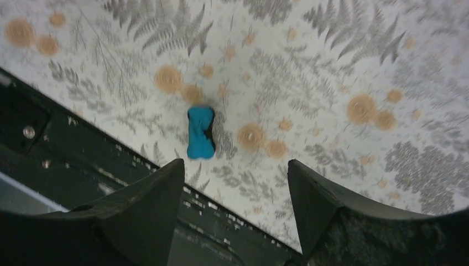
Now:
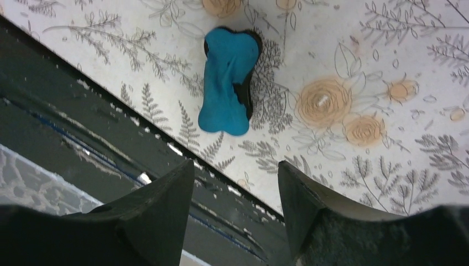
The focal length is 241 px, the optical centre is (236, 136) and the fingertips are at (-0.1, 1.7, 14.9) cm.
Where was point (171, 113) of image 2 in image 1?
[169, 157]
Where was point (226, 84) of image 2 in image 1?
[199, 131]
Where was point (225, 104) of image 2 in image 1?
[200, 141]
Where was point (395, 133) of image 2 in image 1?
[292, 148]
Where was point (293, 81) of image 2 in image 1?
[233, 128]
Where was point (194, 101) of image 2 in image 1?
[183, 147]
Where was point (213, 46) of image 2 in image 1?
[191, 114]
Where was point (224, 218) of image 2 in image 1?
[208, 233]
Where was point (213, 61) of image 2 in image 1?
[192, 121]
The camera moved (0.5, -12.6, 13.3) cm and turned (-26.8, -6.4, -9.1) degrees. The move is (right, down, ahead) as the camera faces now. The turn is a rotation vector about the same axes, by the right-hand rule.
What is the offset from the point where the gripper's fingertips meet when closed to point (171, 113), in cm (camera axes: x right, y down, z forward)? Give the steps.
In image 1: (169, 157)
Lens distortion: small
Without the rotation = (169, 157) rotated by (26.8, 6.4, 9.1) degrees = (200, 31)
Parallax in y = 31 - 113 = -82 px
Pixels from centre = 31 - 136 = -105 px
Depth = (focal length · move down - pixels from centre · move ahead) / parallax = (241 · (-12.6) - (-105) · 13.3) / (-82) = (-3036.6 - (-1396.5)) / (-82) = -1640.1 / (-82) = 20.0 cm
Right of the camera ≈ -5.5 cm
Down from the camera ≈ -1.8 cm
Offset = (right, down, depth) - fingertips = (-5.5, -1.8, 20.0) - (-0.1, 1.7, 14.9) = (-5.4, -3.5, 5.1) cm
Is that point where the fingertips would close? no
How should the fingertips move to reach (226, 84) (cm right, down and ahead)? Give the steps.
In image 1: (199, 131)
Lens distortion: small
Without the rotation = (199, 131) rotated by (26.8, 6.4, 9.1) degrees = (235, 4)
Parallax in y = 4 - 84 = -80 px
Pixels from centre = 4 - 136 = -132 px
Depth = (focal length · move down - pixels from centre · move ahead) / parallax = (241 · (-12.6) - (-132) · 13.3) / (-80) = (-3036.6 - (-1755.6)) / (-80) = -1281 / (-80) = 16.0 cm
Right of the camera = (x - centre x) · depth / focal length = (226 - 236) · 16.0 / 241 = -0.7 cm
Down from the camera = (y - centre y) · depth / focal length = (84 - 136) · 16.0 / 241 = -3.5 cm
Offset = (right, down, depth) - fingertips = (-0.7, -3.5, 16.0) - (-0.1, 1.7, 14.9) = (-0.6, -5.2, 1.1) cm
Is that point where the fingertips would close? no
